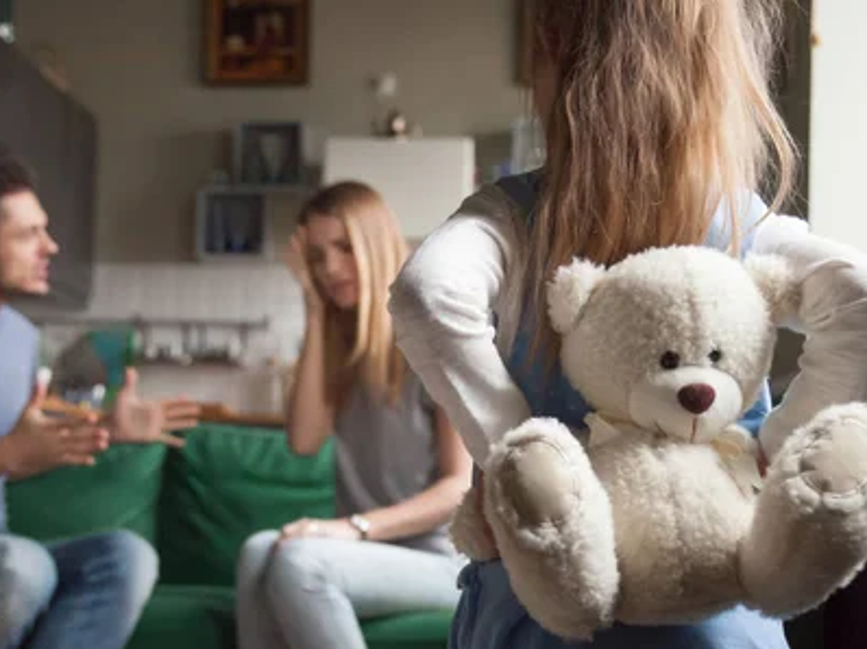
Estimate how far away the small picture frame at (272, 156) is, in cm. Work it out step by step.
Endpoints: (232, 154), (303, 154)
True size ≈ 30.2 cm
Apparent size = 303 − 232 = 71 px
Focal length ≈ 1360 px
Distance from the camera = focal length × true size / apparent size = 1360 × 30.2 / 71 = 578.5 cm
